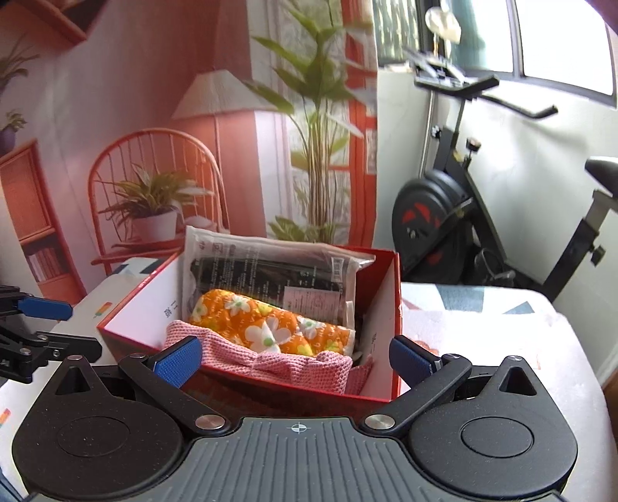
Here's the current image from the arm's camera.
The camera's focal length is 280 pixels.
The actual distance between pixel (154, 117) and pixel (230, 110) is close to 21.0 cm.
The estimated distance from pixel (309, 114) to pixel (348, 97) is 13.4 cm.
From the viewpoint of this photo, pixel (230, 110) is 68.6 cm away.
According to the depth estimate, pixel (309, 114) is 74.8 cm from the camera.
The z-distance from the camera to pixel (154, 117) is 63.1 cm.
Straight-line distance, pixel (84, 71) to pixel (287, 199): 74.9 cm.
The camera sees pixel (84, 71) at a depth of 48.4 cm.
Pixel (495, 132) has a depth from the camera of 85.5 cm.
